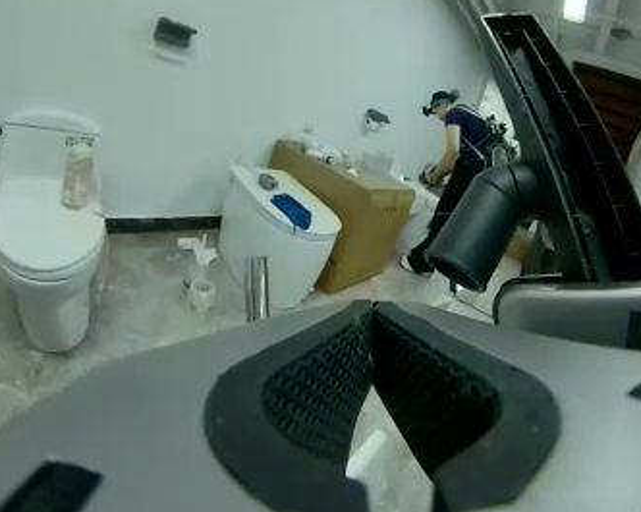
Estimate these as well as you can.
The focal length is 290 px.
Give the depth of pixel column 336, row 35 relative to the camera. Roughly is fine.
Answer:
Approximately 5 feet.
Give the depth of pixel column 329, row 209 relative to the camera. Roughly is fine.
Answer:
Approximately 5 feet.
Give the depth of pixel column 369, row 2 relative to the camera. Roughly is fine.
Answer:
Approximately 5 feet.
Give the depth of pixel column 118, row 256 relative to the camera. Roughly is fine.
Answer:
Approximately 4 feet.
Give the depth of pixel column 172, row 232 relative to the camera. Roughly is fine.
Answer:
Approximately 5 feet.
